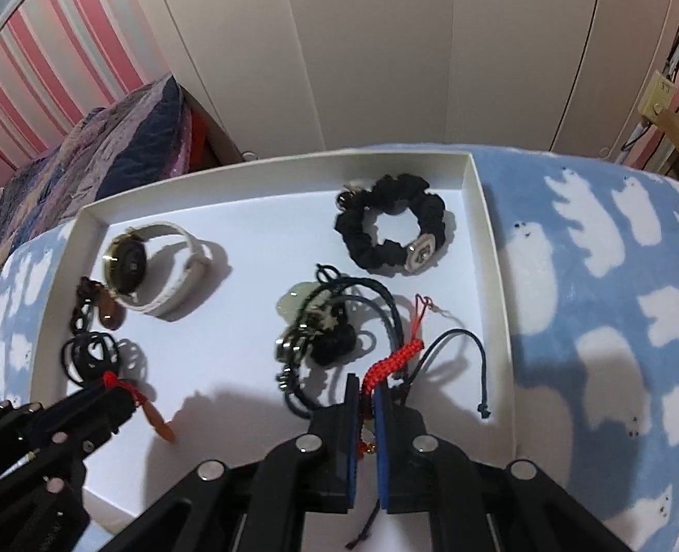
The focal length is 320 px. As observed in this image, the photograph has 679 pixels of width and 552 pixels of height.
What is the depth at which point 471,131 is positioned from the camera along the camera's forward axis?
0.911 metres

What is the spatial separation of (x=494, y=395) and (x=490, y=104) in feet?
3.203

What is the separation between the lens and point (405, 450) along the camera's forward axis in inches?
2.80

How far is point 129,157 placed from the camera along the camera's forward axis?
666 millimetres

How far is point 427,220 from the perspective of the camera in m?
0.171

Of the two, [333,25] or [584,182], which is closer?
[584,182]

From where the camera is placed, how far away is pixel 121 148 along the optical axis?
0.709 m

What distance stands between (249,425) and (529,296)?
0.568 ft

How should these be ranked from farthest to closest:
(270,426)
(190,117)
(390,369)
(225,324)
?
(190,117) → (225,324) → (270,426) → (390,369)

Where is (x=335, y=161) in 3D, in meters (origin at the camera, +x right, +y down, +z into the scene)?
(-0.003, -0.070, 0.186)

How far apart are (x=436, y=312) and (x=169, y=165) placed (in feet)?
2.718

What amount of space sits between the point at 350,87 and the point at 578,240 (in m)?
0.840

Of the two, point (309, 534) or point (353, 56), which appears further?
point (353, 56)

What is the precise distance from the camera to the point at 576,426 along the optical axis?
12.2 cm

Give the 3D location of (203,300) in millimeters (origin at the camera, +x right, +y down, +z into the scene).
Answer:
(-88, 15, 190)

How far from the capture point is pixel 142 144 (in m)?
0.691

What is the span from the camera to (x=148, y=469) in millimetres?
147

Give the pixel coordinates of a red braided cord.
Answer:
(394,365)
